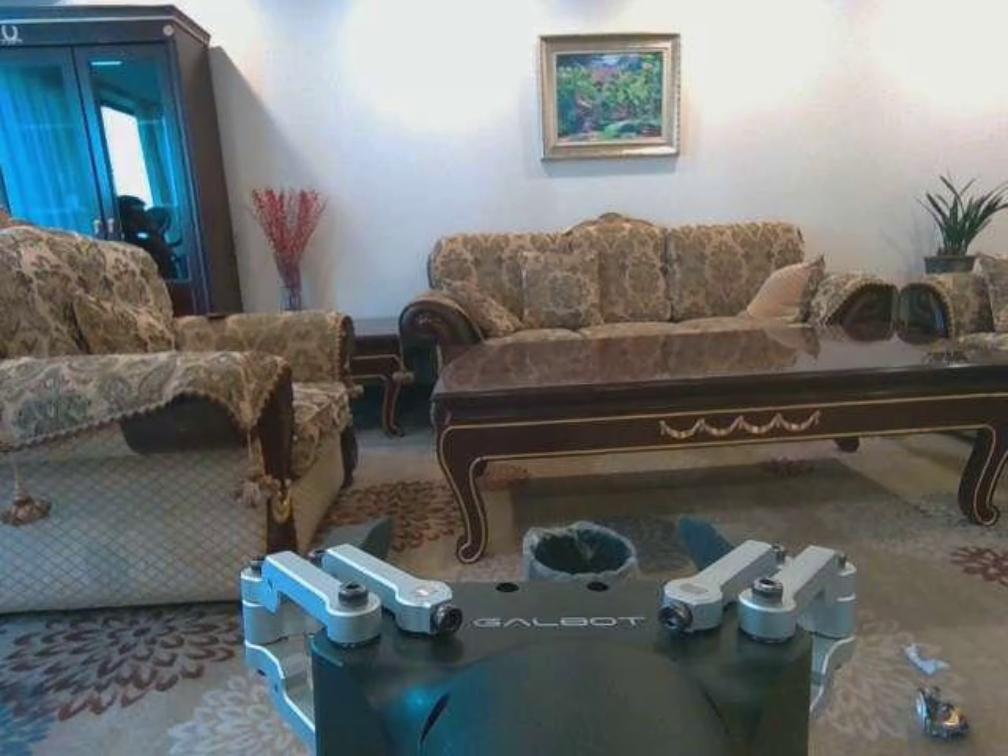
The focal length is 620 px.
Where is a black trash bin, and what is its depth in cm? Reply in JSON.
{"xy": [581, 552], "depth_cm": 137.3}
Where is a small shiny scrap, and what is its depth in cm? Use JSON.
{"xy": [939, 715], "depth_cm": 108.7}
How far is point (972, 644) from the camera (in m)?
1.322
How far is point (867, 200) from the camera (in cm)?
367.2
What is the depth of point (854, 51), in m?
3.490
